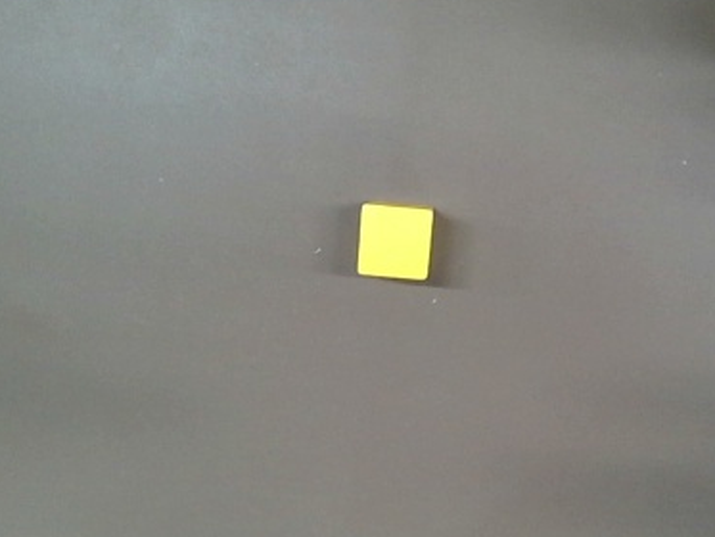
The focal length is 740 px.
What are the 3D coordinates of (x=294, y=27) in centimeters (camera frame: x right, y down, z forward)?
(-4.5, -17.8, 57.1)

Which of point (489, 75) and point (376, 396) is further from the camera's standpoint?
point (376, 396)

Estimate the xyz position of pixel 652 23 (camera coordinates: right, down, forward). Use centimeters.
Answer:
(21.6, -17.9, 53.0)

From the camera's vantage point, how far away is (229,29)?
1.898ft

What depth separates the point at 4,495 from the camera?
0.65 m

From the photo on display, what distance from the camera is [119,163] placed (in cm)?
60.4

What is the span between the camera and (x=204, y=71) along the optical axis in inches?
23.04

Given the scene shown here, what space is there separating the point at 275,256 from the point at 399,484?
21.0 centimetres

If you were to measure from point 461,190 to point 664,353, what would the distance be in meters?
0.20

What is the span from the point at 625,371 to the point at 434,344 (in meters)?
0.15

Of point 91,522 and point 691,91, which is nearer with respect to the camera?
point 691,91

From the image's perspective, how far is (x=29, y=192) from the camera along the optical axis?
618 mm

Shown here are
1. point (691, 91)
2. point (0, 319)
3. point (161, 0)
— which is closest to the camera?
point (691, 91)

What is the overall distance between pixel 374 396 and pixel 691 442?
25.7cm

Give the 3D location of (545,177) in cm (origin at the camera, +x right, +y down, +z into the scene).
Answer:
(14.3, -6.9, 55.4)

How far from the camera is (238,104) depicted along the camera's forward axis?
23.00 inches

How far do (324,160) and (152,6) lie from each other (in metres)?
0.17

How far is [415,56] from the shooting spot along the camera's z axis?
56.0 centimetres

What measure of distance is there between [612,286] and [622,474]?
0.15 metres

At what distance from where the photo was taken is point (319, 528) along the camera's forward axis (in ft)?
2.02

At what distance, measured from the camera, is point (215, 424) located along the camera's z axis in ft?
2.02

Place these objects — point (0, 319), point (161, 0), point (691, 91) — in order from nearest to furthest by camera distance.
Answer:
point (691, 91)
point (161, 0)
point (0, 319)
